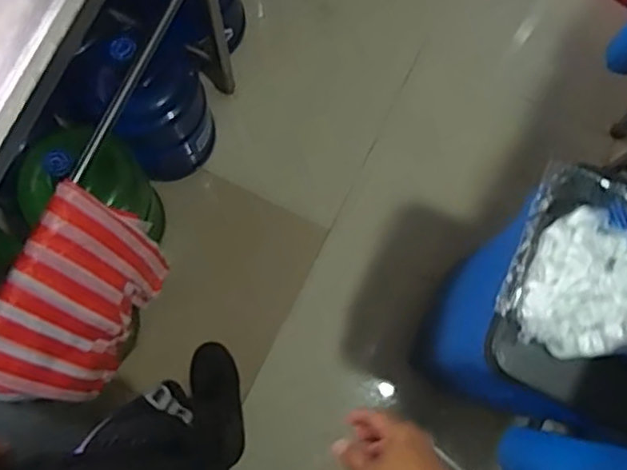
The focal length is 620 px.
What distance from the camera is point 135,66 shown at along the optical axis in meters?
1.148

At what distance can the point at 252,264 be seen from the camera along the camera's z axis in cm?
169.3

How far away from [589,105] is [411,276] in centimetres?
73.0

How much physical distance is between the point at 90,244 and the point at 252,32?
3.264ft

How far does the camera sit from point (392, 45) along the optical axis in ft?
6.005

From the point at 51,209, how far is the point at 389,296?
2.951 feet

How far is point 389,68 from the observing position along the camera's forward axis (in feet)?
5.957

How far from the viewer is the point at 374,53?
1.831 metres

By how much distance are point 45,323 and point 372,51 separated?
1.204 meters

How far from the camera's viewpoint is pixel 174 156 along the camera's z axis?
1.480 meters

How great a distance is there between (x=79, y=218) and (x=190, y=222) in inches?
24.78

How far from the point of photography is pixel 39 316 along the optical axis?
107.8cm

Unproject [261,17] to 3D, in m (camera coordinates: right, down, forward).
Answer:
(-0.155, -0.653, 1.869)

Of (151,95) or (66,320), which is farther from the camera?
(151,95)

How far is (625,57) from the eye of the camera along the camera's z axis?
1520 millimetres

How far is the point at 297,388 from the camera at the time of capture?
5.279 ft

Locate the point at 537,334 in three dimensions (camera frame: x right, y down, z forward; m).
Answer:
(0.286, 0.127, 0.800)

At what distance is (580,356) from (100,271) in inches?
32.11

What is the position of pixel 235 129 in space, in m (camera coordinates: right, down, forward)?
(-0.224, -0.302, 1.789)

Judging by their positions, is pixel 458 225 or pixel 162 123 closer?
pixel 162 123

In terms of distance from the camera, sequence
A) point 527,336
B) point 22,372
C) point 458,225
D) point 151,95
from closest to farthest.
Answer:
point 527,336 < point 22,372 < point 151,95 < point 458,225

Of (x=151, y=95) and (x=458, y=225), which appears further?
(x=458, y=225)

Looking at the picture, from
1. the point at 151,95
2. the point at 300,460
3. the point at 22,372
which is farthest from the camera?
the point at 300,460
